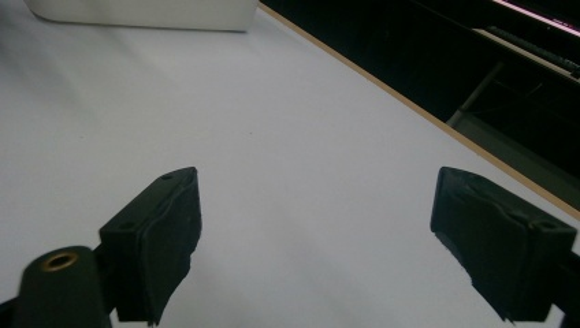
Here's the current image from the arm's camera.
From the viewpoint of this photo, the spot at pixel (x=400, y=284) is 19.9 cm away.
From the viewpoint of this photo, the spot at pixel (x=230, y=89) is 31.3 cm away.
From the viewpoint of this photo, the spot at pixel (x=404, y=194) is 28.0 cm away.
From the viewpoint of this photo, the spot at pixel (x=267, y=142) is 26.7 cm away.
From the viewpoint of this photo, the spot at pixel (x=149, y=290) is 6.3 cm away.
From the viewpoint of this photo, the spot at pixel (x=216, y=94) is 29.6 cm away.
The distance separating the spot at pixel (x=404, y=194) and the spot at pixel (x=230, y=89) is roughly 20.4 cm.
